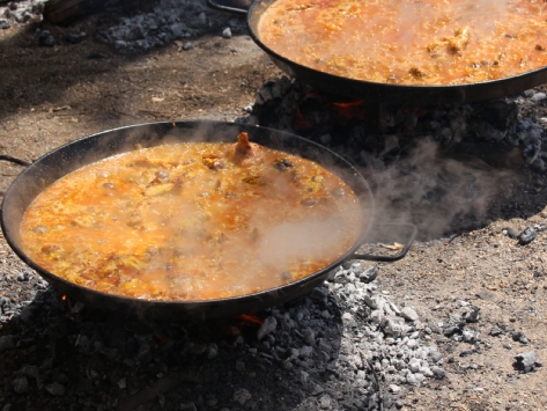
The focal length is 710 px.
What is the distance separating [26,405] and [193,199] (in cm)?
141

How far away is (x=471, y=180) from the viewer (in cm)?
576

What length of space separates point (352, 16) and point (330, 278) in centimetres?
251

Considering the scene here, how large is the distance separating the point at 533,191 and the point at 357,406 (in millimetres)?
2677

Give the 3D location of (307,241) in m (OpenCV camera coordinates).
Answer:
(0.18, 0.19, 3.82)

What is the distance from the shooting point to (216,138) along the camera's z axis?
4.65m

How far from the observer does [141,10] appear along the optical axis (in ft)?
28.0

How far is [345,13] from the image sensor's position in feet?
20.0

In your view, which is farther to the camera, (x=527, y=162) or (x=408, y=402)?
(x=527, y=162)

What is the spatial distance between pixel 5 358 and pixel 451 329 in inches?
105

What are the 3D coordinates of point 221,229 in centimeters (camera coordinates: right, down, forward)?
(-28, 13, 392)

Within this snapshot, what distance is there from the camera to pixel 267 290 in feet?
11.1

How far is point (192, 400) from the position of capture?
3862mm

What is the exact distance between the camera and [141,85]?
730 centimetres

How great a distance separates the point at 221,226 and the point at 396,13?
3.11m

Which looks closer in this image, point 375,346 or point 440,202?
point 375,346

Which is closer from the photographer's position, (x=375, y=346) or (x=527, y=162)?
(x=375, y=346)

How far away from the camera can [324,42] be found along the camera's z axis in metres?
5.62

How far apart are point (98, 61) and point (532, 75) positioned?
15.5 feet

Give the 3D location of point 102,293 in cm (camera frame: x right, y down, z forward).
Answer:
(-78, 40, 331)

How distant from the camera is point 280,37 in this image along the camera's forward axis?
5721 mm
